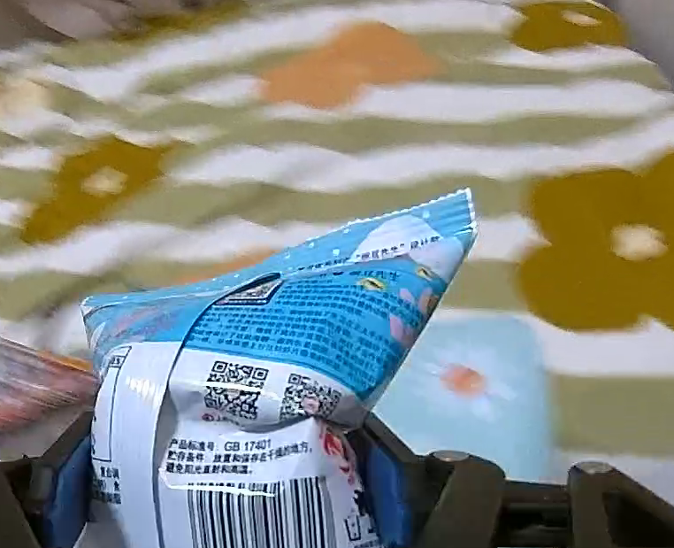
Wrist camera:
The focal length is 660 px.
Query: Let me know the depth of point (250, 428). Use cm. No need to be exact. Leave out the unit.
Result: 11
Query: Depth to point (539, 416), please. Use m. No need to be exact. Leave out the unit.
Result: 0.33
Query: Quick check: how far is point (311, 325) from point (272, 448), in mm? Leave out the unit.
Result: 24
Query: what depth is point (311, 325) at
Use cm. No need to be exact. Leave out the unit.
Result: 12
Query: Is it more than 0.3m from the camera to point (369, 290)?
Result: no
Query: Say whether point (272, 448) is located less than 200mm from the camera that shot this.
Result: yes
